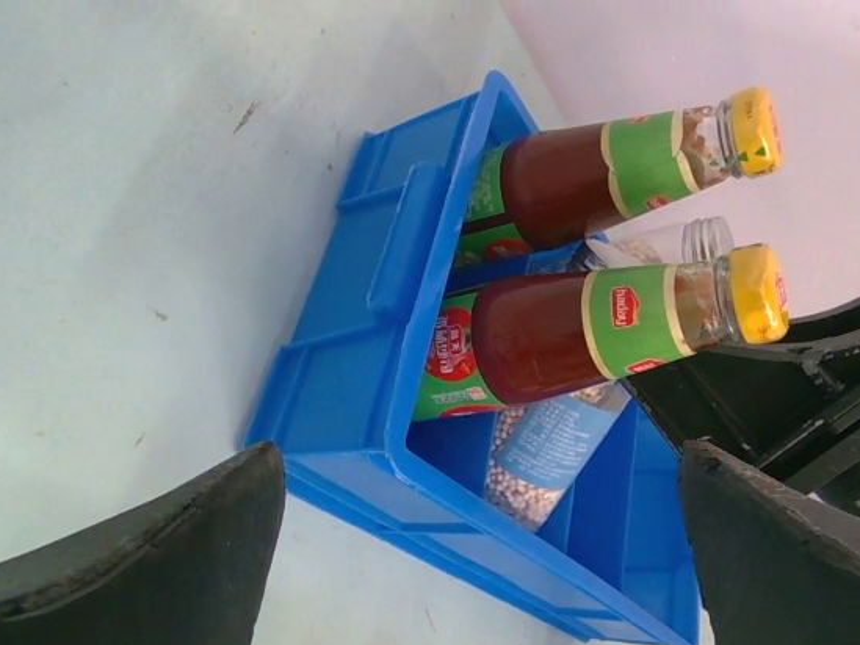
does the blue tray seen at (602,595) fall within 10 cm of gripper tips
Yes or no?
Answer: no
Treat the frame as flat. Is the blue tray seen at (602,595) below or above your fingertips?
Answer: below
